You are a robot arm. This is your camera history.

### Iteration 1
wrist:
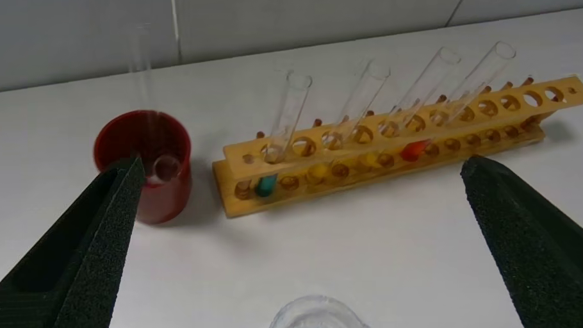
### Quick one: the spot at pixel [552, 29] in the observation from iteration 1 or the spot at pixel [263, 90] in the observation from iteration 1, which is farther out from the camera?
The spot at pixel [552, 29] in the observation from iteration 1.

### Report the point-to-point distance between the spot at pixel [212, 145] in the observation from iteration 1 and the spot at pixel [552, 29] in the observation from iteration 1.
0.576 m.


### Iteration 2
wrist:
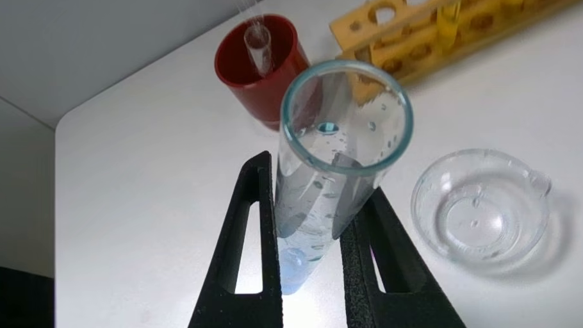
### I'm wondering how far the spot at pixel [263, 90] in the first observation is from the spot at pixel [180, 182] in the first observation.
0.206 m.

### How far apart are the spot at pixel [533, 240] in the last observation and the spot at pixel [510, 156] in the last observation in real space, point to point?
0.065 m.


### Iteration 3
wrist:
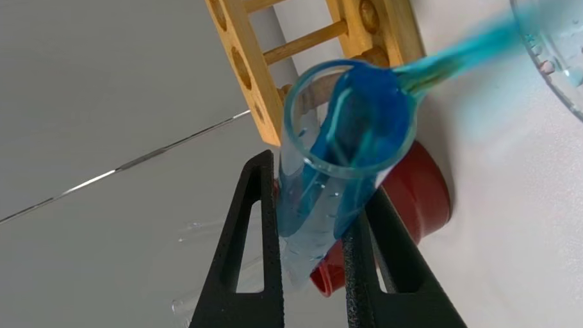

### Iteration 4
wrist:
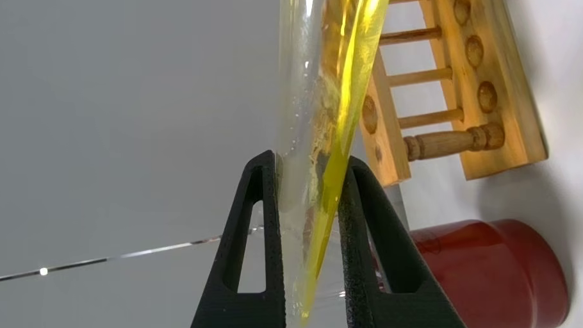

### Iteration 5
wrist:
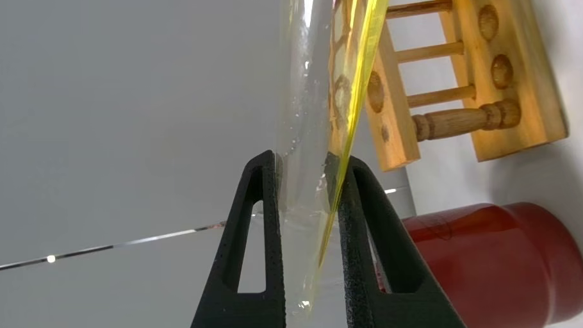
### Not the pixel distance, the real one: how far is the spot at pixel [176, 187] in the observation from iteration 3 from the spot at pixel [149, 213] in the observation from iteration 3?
0.038 m.

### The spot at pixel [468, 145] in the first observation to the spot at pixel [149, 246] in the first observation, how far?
0.386 m.

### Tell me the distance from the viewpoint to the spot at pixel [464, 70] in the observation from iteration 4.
0.272 m.

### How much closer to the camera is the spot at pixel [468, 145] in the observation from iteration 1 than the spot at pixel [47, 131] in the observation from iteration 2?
0.108 m.

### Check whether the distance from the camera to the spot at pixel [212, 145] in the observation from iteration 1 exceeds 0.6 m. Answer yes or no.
No.

